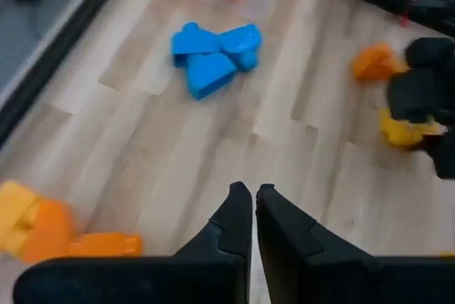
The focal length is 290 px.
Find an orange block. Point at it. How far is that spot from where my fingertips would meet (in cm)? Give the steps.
Where the fingertips would meet: at (255, 196), depth ~ 11.0 cm
Orange block: at (110, 244), depth ~ 29.7 cm
Forward = object depth - fingertip depth = 29.7 - 11.0 = 18.7 cm
Right of the fingertips ~ -13.2 cm
Down from the fingertips ~ 8.3 cm
Distance = sqrt(forward**2 + right**2 + down**2) = sqrt(18.7**2 + (-13.2)**2 + 8.3**2) = 24.3 cm
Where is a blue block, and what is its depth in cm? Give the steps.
Location: (210, 70)
Edge pixels: (187, 78), (234, 74)
Span in pixels = sqrt((234 - 187)**2 + (78 - 74)**2) = 47 px
True span ~ 6.4 cm
Distance from the camera = focal length * true span / span in pixels = 290 * 6.4 / 47 = 39.5 cm
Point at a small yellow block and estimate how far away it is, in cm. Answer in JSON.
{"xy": [0, 223], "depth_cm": 28.9}
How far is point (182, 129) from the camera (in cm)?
38.3
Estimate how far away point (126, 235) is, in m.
0.311
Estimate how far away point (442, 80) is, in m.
0.312
